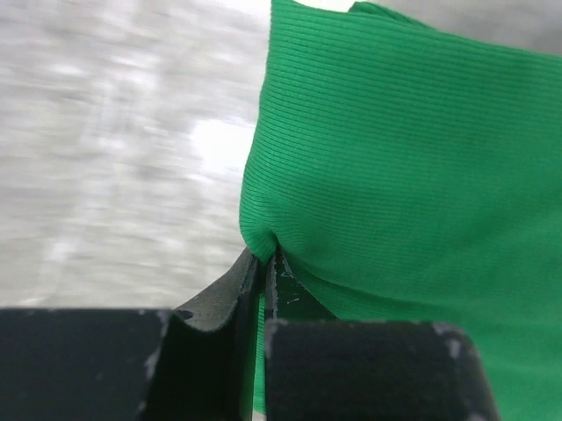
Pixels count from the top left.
Q: Between the spot at x=344, y=203 and the spot at x=216, y=86, how much farther out is the latter? (Unit: cm) Use a full sentence.
A: The difference in camera distance, the spot at x=216, y=86 minus the spot at x=344, y=203, is 2.3 cm.
Q: Depth estimate for the spot at x=454, y=193, please. (Unit: cm) Use a full sentence.
A: Relative to the camera, the spot at x=454, y=193 sits at a depth of 12.6 cm.
Q: How far from the camera would you say the spot at x=362, y=62 is? (Unit: cm) Use a full sentence.
A: Along the camera's viewing axis, the spot at x=362, y=62 is 11.1 cm out.
Q: Camera distance of the spot at x=216, y=407? (Unit: cm) Use a full sentence.
A: The image puts the spot at x=216, y=407 at a depth of 6.0 cm.
Q: Distance of the spot at x=265, y=269 from the lens? (Unit: cm) Use a full sentence.
A: Looking through the camera, the spot at x=265, y=269 is about 11.5 cm away.
